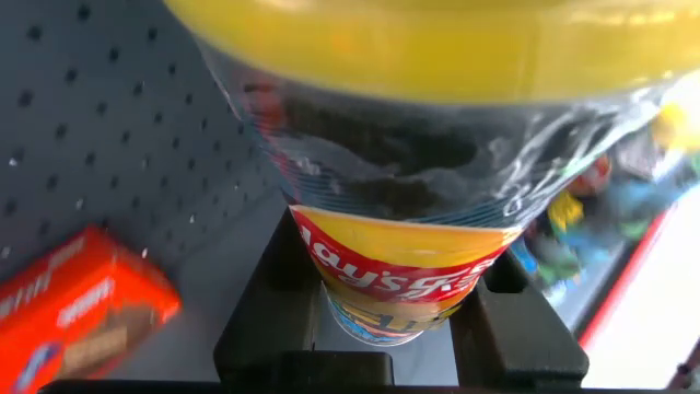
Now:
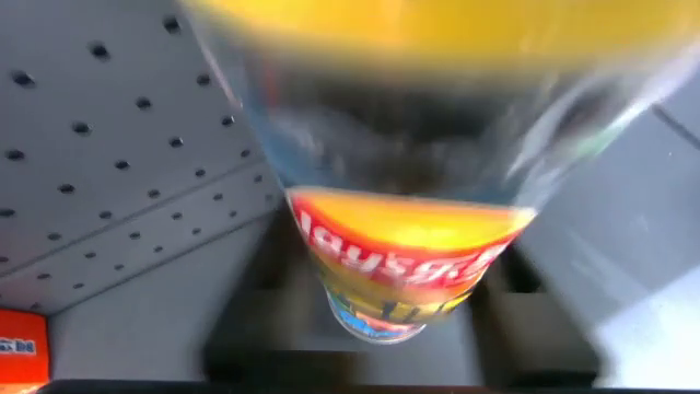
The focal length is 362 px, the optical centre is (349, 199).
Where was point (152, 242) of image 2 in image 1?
[201, 223]
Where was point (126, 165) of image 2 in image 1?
[194, 164]
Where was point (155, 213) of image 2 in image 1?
[204, 199]
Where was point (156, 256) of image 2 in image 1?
[203, 235]
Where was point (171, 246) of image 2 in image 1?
[212, 226]
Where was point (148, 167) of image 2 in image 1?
[204, 164]
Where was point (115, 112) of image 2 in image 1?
[193, 130]
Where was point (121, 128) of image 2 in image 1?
[195, 140]
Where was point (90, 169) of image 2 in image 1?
[178, 167]
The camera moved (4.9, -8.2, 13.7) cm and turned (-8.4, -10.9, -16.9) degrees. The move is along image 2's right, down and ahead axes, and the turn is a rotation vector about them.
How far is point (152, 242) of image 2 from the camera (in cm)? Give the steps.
Match in image 1: (201, 223)
Lens distortion: small
Corrected for the turn = (201, 223) rotated by (8.4, 10.9, 16.9) degrees = (282, 138)
Disparity in x = 282 − 152 = 130 px
Pixels from centre = 282 − 349 = -67 px
Depth = (focal length × move right − pixels from centre × move ahead) / disparity = (362 × 4.9 − (-67) × 13.7) / 130 = (1773.8 − (-917.9)) / 130 = 2691.7 / 130 = 20.7 cm
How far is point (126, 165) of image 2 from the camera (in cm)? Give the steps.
Match in image 1: (194, 164)
Lens distortion: small
Corrected for the turn = (194, 164) rotated by (8.4, 10.9, 16.9) degrees = (289, 80)
Disparity in x = 289 − 126 = 163 px
Pixels from centre = 289 − 349 = -60 px
Depth = (focal length × move right − pixels from centre × move ahead) / disparity = (362 × 4.9 − (-60) × 13.7) / 163 = (1773.8 − (-822)) / 163 = 2595.8 / 163 = 15.9 cm
